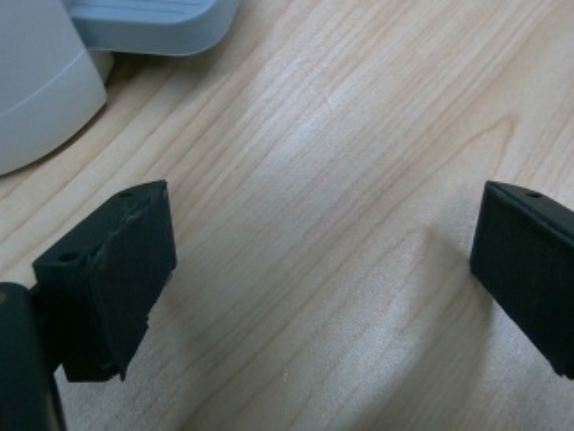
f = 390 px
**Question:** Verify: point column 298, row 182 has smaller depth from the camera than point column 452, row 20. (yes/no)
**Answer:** Yes

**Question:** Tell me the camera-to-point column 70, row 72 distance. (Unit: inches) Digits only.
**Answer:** 4.0

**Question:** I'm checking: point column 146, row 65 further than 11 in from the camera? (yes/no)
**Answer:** No

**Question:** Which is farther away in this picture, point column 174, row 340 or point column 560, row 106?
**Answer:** point column 560, row 106

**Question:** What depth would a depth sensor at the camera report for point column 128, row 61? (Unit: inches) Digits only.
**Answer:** 5.2

